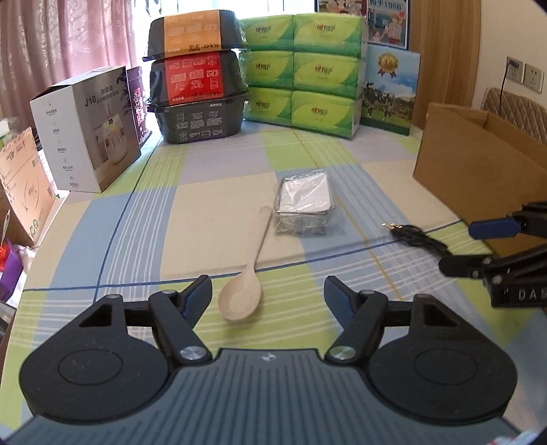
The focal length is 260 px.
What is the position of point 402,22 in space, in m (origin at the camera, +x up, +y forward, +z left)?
(0.441, 0.390, -0.304)

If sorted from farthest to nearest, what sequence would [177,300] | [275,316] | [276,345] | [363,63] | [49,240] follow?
[363,63], [49,240], [275,316], [276,345], [177,300]

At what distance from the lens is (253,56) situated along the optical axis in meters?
0.461

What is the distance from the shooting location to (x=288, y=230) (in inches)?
10.68

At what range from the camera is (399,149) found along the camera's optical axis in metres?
0.452

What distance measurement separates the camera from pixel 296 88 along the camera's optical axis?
46.1 centimetres

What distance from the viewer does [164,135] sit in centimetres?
46.0

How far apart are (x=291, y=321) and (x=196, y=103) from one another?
0.388 m

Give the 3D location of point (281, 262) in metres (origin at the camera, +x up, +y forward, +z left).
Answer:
(-0.042, 0.242, -0.012)

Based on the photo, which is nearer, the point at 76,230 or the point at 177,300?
the point at 177,300

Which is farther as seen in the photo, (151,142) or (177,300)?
(151,142)

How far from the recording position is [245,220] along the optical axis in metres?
0.291

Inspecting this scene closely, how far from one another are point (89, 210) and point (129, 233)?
0.346ft

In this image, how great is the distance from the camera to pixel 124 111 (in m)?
0.358

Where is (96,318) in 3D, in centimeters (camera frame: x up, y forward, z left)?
(-3.7, 7.2, 6.2)

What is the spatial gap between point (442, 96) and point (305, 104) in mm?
594

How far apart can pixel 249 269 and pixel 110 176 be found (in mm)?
292

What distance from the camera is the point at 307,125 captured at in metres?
0.495

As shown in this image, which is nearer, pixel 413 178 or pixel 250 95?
pixel 413 178

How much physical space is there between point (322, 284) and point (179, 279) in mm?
131

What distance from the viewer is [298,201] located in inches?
10.44

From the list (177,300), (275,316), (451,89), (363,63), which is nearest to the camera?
(177,300)

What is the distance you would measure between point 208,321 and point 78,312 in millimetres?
136
